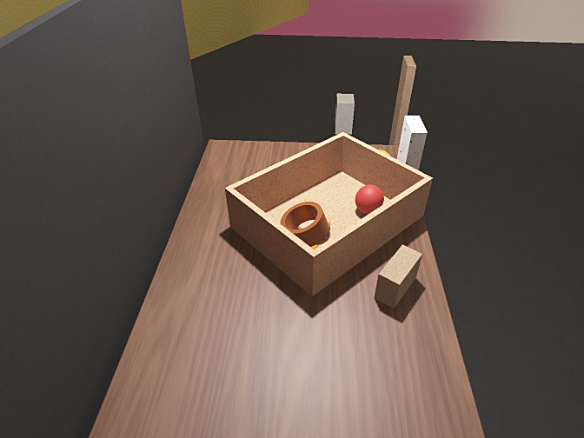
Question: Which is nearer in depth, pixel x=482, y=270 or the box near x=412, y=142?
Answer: The box near x=412, y=142.

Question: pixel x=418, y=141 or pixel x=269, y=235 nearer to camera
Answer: Pixel x=269, y=235.

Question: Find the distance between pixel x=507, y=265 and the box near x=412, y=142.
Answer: Around 148.8 centimeters.

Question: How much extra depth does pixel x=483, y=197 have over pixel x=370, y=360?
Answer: Around 191.0 centimeters.

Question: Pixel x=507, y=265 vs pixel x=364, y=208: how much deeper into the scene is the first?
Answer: Around 117.9 centimeters.

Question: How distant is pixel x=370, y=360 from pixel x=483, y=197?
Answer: Around 223.4 centimeters.

